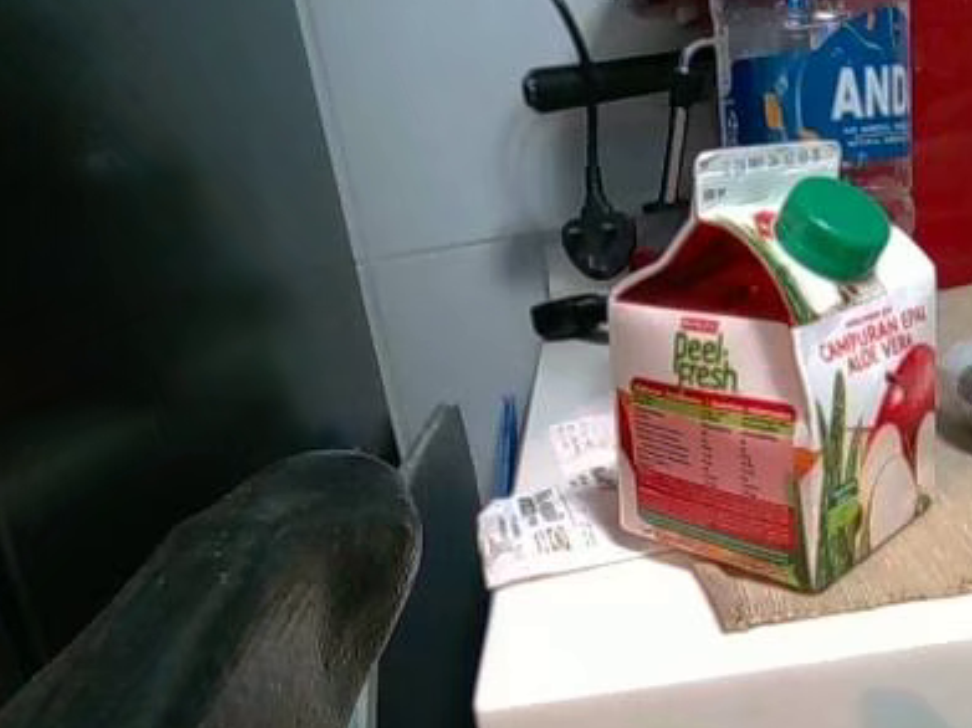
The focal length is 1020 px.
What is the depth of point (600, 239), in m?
0.629
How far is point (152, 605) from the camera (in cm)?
6.7
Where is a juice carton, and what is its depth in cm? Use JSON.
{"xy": [774, 368], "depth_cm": 23.5}
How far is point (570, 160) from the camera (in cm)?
74.8
